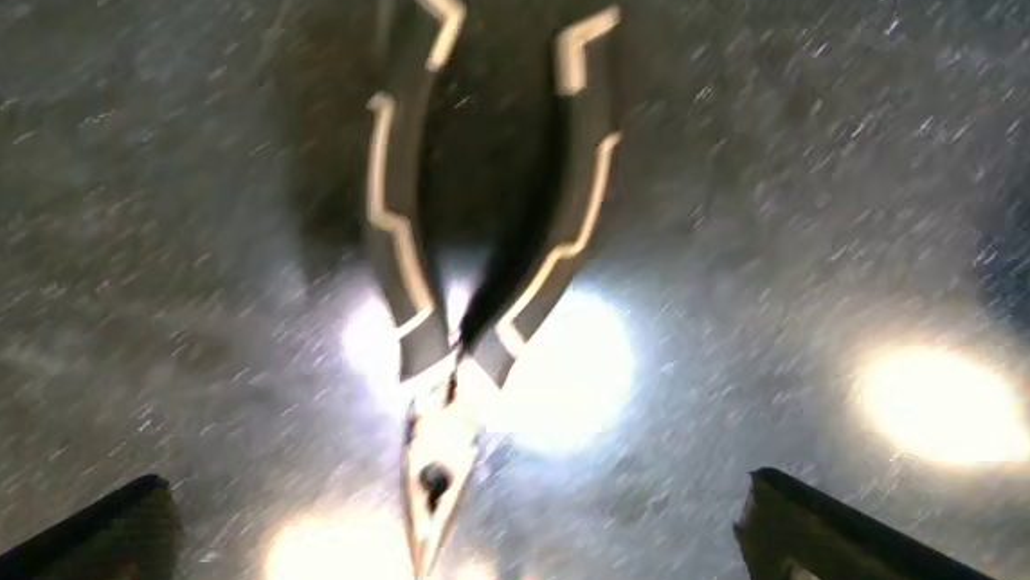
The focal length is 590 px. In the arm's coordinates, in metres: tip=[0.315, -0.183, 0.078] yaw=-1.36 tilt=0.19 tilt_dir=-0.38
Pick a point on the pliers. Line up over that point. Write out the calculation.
Pliers: at (454, 368)
Where the gripper would land: (436, 373)
Gap right in the image: about 0.004 m
Gap up in the image: about -0.001 m
Image right, in the arm's axes = (cos(yaw), sin(yaw)) = (cos(-1.36), sin(-1.36)) = (0.209, -0.978)
Image up, in the arm's axes = (-sin(yaw), cos(yaw)) = (0.978, 0.209)
Move = gap right * image right + gap up * image up = 0.004 * (0.209, -0.978) + (-0.001) * (0.978, 0.209) = (0.000, -0.004) m
Goal = tip + move = (0.315, -0.183) + (0.000, -0.004) = (0.315, -0.187) m
Length of the move = sqrt(0.000^2 + (-0.004)^2) = 0.004 m
Lined up to begin with (within 0.02 m)? 0.004 < 0.02, so yes
